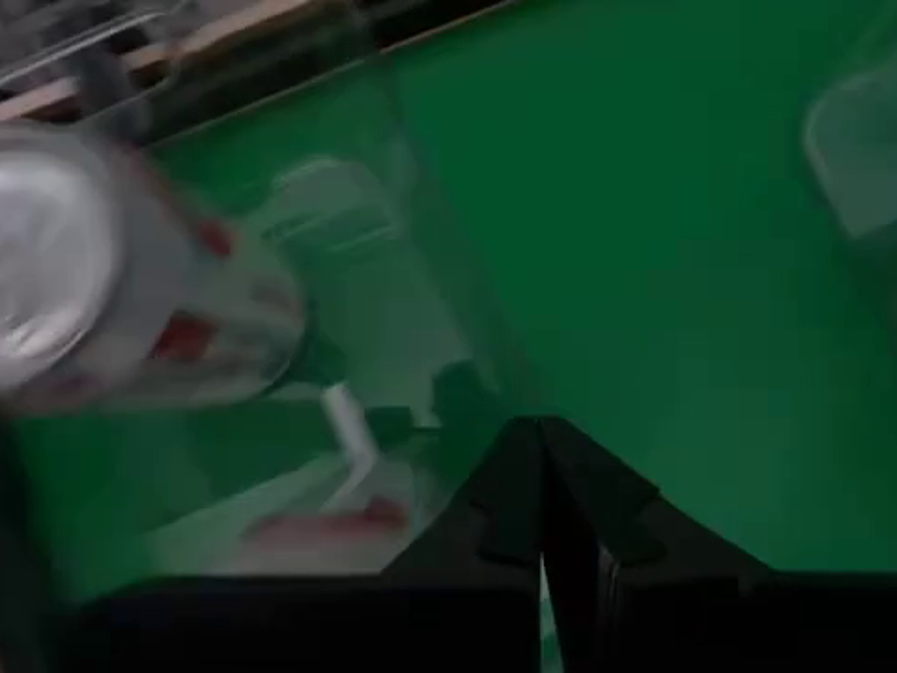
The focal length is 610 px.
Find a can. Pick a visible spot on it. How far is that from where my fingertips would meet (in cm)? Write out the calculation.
Where the fingertips would meet: pixel (529, 447), depth ≈ 11.0 cm
Can: pixel (68, 298), depth ≈ 12.5 cm
Ahead = object depth − fingertip depth = 12.5 − 11.0 = 1.5 cm
Right of the fingertips ≈ -9.4 cm
Down from the fingertips ≈ -2.8 cm
Straight-line distance = √(ahead² + right² + down²) = √(1.5² + (-9.4)² + (-2.8)²) = 9.9 cm
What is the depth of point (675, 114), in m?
0.265
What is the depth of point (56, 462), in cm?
25.3
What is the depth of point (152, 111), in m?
0.250
